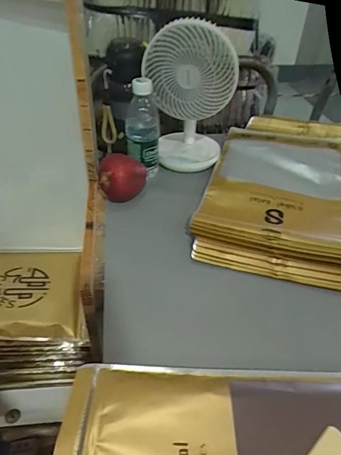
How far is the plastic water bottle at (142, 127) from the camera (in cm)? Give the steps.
Edges: (147, 78), (147, 176)
Real size ≈ 17.6 cm
Size in pixels = 176 − 78 = 98 px
Focal length ≈ 360 px
Distance = focal length × real size ÷ size in pixels = 360 × 17.6 ÷ 98 = 64.7 cm
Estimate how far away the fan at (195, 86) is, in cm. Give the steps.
Edges: (190, 17), (189, 172)
Real size ≈ 28.3 cm
Size in pixels = √((190 − 189)² + (172 − 17)²) = 155 px
Distance = focal length × real size ÷ size in pixels = 360 × 28.3 ÷ 155 = 65.7 cm
